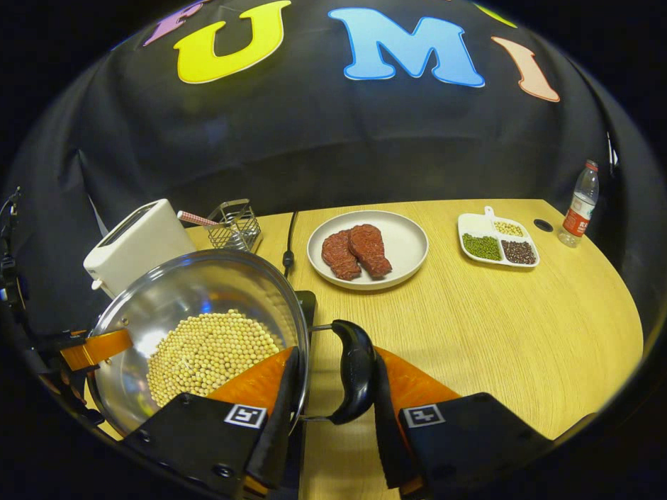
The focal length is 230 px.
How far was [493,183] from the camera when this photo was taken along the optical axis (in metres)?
0.489

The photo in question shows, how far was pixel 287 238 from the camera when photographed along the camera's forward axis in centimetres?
46.1

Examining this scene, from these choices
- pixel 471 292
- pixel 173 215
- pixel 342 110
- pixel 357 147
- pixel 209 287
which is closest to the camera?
pixel 209 287

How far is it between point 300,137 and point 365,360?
0.512 metres

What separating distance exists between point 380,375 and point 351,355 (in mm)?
21

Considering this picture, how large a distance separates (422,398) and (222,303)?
0.236 metres

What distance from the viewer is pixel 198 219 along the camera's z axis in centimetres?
34.6

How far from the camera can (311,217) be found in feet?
1.724

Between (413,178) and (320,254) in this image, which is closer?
(320,254)

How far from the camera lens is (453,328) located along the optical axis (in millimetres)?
249

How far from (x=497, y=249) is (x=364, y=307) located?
10.62 inches

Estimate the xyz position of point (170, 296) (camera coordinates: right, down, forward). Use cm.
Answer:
(-20.6, 6.5, 22.8)

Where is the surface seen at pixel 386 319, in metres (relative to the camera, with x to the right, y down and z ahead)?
(0.071, 0.105, 0.285)

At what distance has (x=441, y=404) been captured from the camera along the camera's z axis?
0.200 ft

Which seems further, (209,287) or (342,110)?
(342,110)

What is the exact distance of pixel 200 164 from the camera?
497 mm

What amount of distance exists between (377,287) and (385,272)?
1.45 inches

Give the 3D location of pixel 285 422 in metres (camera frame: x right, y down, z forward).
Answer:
(-0.019, 0.078, 0.064)

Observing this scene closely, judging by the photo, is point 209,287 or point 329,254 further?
point 329,254

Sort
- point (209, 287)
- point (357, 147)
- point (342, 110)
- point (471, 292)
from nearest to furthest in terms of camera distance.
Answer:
1. point (209, 287)
2. point (471, 292)
3. point (342, 110)
4. point (357, 147)

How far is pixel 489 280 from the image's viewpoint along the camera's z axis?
29.8 cm

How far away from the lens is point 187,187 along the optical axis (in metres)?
0.528

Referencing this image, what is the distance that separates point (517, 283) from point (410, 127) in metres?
0.429
